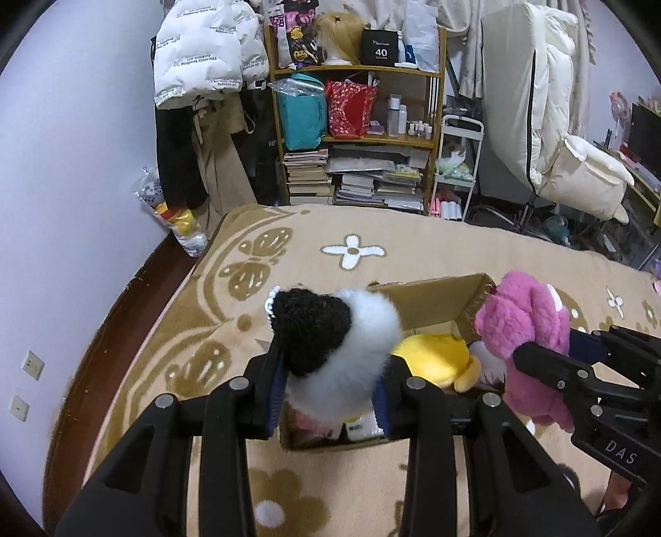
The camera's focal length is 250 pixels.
Input: Is the camera more than 28 in away from the spot at pixel (452, 211)?
Output: yes
Input: what depth is the spot at pixel (148, 285) at
(Unit: inches) Round it.
Output: 40 in
Input: The spot at pixel (494, 367) is how far from the camera? (Unit: inches) Round it.
Output: 8 in
Input: Of the spot at pixel (384, 200) and the spot at pixel (166, 384), which has the smaller depth?
Output: the spot at pixel (166, 384)
Input: Does the spot at pixel (124, 395) or the spot at pixel (133, 197) sit farther from the camera?
Output: the spot at pixel (133, 197)
Input: distance the spot at pixel (452, 211) and the spot at pixel (384, 200)
(Unit: inches) Round it.
Output: 14 in
Input: Please give distance of the spot at pixel (494, 367) from the spot at pixel (124, 395). (Unit: inches) Round it.
Output: 19 in
Input: Between the spot at pixel (166, 384) and the spot at pixel (148, 285), what's the distance? (Unit: inches) Round it.
Output: 38 in
